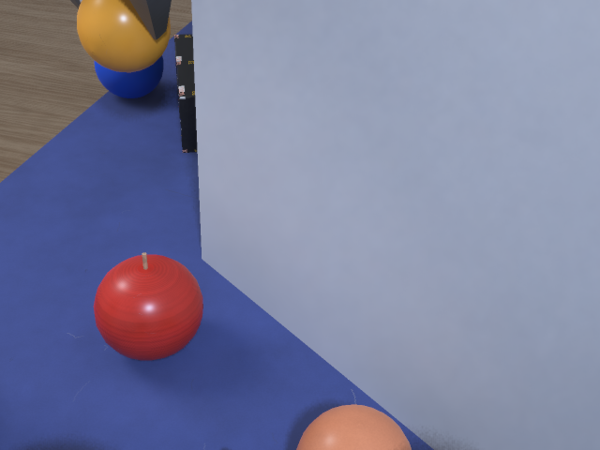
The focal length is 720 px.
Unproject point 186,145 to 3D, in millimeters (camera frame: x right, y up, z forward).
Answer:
(-100, 70, 636)

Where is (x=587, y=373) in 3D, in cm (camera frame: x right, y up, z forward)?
(11.6, -6.0, 29.1)

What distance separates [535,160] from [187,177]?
380 mm

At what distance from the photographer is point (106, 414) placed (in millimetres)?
397

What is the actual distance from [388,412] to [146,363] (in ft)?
0.476

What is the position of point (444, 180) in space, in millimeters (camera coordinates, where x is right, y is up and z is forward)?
(63, 19, 313)

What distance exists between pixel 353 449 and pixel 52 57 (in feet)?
7.964

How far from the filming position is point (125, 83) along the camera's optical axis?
0.691 meters

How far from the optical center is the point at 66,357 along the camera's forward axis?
43.1 centimetres

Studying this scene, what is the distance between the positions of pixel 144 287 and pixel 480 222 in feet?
0.628

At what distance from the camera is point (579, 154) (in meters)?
0.259

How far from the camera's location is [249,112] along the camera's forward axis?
0.406 metres

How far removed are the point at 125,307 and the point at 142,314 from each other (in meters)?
0.010

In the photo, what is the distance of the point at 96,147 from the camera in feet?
2.103

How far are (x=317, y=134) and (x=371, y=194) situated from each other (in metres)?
0.044

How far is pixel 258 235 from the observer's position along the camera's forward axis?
44.6 cm

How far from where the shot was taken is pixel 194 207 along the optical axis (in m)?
0.569

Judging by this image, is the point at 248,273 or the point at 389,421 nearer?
the point at 389,421

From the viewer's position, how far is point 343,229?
0.379 m
